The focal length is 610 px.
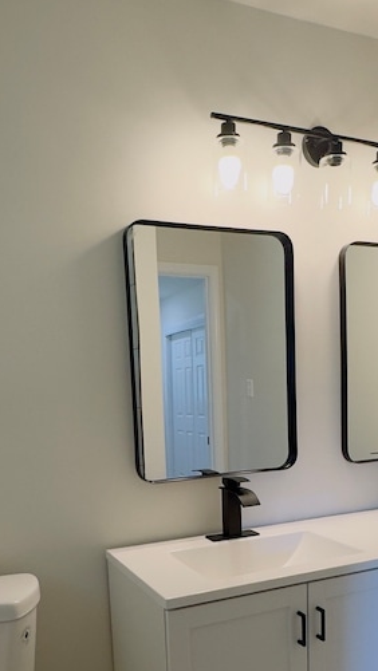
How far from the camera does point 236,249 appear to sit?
1984 millimetres

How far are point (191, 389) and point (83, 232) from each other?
533mm

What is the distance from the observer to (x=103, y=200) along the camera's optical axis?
187 cm

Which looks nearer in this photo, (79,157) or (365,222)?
(79,157)

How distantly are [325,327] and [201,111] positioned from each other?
30.0 inches

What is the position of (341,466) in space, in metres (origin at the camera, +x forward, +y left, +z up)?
(2.09, -0.54, -0.47)

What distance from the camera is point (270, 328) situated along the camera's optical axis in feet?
6.60

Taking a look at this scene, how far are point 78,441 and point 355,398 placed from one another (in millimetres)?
983

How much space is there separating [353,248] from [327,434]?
2.08ft

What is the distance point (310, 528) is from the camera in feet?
6.17

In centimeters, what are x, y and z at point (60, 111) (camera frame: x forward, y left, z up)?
(185, 34, 58)

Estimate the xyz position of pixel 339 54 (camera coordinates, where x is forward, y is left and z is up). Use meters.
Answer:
(2.25, -0.50, 0.89)

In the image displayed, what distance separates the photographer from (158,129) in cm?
195

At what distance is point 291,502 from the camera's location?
6.52 feet

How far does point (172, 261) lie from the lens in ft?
6.18

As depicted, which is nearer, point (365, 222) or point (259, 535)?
point (259, 535)

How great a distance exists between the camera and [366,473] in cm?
213

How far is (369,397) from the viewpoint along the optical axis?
84.6 inches

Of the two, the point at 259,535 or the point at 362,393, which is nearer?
the point at 259,535

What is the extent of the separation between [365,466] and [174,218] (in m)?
1.06

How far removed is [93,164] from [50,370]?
59cm
